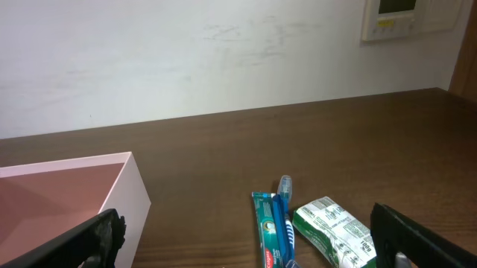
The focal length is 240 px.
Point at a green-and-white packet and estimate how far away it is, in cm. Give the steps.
Location: (338, 234)
Edges: (322, 252), (355, 219)
Size in the image = sqrt((355 - 322)**2 + (252 - 219)**2) = 47 px
Actual size ~ 5.1 cm
Distance = focal length * actual size / size in the image = 240 * 5.1 / 47 = 26.0 cm
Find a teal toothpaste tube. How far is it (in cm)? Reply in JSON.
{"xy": [262, 197], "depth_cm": 32.9}
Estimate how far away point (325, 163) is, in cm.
40.2
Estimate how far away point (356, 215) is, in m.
0.30
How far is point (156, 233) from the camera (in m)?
0.31
